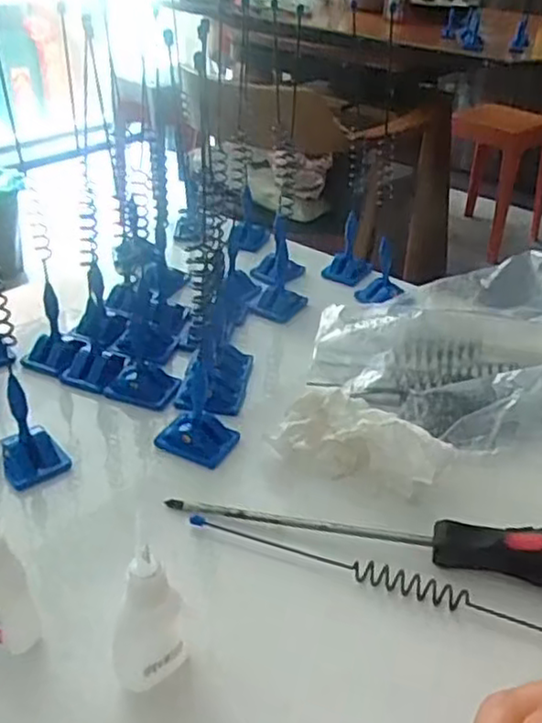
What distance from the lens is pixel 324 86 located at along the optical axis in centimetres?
190.1

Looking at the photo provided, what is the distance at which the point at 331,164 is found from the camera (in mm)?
1461

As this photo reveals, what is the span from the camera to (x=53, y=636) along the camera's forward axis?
1.060ft

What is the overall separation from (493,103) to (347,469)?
84.49 inches

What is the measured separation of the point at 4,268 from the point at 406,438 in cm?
191.7

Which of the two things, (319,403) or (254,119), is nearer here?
(319,403)

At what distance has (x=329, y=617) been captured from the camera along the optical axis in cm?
33.1

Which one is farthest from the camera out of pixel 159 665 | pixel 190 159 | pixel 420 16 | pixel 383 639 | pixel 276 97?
pixel 420 16

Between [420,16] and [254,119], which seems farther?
[420,16]

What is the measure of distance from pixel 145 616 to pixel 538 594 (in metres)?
0.199

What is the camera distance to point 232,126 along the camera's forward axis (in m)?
1.446

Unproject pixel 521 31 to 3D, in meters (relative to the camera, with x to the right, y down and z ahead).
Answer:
(0.536, -0.706, 1.442)

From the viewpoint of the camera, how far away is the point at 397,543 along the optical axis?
14.29 inches

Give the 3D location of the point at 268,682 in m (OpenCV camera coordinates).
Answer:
(-0.001, 0.142, 0.307)

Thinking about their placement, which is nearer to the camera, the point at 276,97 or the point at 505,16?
the point at 276,97

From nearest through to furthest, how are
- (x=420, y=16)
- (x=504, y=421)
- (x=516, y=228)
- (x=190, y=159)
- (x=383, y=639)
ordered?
(x=383, y=639), (x=504, y=421), (x=190, y=159), (x=420, y=16), (x=516, y=228)

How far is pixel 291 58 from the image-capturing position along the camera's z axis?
1.802 m

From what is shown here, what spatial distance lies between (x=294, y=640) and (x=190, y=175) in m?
1.399

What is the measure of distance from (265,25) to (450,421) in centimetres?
158.1

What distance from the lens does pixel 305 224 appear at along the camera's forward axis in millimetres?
1529

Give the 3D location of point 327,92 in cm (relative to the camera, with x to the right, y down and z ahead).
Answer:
(15.9, -75.7, 191.7)

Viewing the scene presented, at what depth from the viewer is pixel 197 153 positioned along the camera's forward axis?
152.6cm

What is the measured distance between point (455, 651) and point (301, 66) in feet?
5.773
